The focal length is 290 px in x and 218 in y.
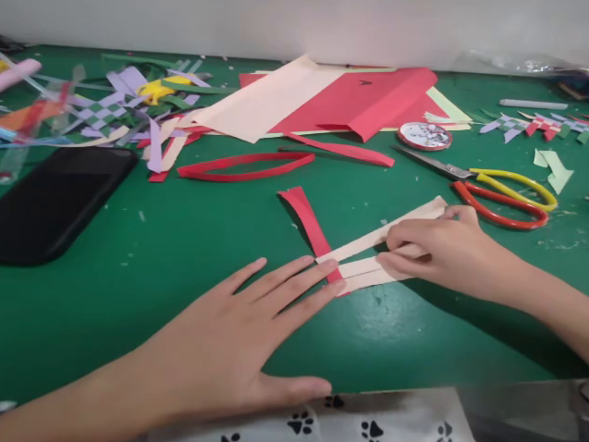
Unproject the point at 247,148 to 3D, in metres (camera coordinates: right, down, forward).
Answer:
(-0.055, -0.117, 0.352)

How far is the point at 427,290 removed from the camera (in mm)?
239

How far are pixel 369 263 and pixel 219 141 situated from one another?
25.8 centimetres

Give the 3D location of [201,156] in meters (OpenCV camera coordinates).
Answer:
(-0.105, -0.100, 0.344)

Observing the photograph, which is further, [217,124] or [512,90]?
[512,90]

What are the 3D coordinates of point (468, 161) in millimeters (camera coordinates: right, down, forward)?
(222, -99, 337)

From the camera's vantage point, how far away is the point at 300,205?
29.0cm

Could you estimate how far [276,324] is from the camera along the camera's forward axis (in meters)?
0.216

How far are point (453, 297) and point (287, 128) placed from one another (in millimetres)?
311

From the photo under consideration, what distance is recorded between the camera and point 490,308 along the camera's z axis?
8.79 inches

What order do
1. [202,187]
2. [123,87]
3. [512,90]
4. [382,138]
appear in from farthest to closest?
1. [512,90]
2. [123,87]
3. [382,138]
4. [202,187]

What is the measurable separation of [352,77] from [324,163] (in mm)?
284

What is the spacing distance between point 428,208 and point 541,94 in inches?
18.07

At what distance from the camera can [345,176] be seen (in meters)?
0.321

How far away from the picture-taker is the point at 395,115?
1.279 ft

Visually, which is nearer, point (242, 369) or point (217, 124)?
point (242, 369)

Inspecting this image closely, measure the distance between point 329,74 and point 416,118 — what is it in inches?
7.65

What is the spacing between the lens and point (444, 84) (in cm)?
46.0

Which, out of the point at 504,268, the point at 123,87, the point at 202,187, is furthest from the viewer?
the point at 123,87

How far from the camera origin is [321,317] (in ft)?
0.846

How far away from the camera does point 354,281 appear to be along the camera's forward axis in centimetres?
24.3

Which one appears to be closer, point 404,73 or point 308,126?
point 308,126

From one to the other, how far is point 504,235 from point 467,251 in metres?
0.115
